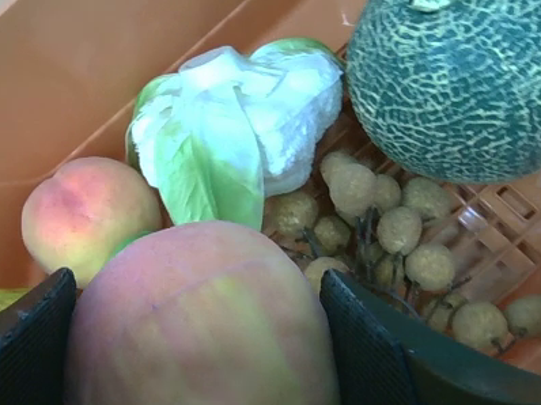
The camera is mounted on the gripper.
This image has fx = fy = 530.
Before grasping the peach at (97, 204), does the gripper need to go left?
Yes.

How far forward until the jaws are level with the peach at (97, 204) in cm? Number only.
11.0

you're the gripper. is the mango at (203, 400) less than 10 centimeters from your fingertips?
Yes.

